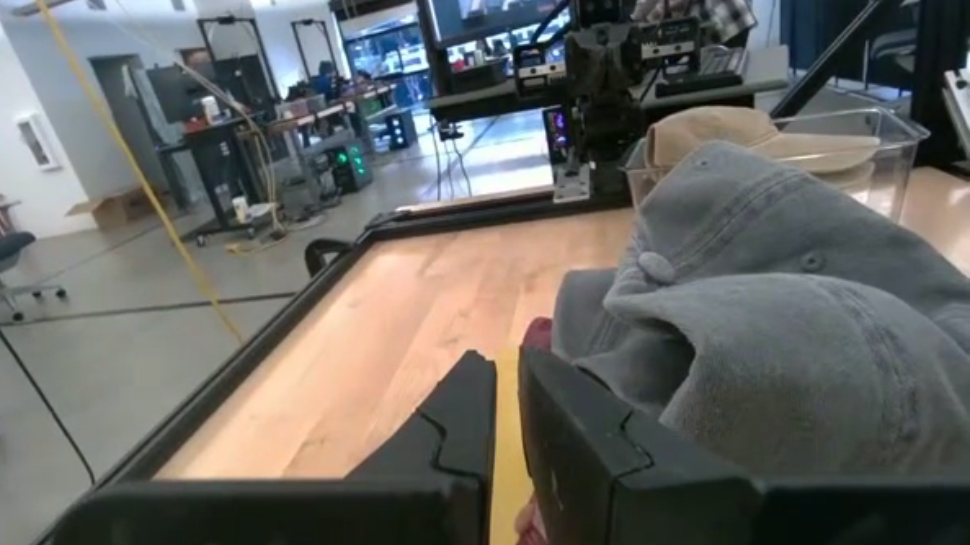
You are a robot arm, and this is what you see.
The straight-line distance between the gripper tips and the grey cap is 9 cm.
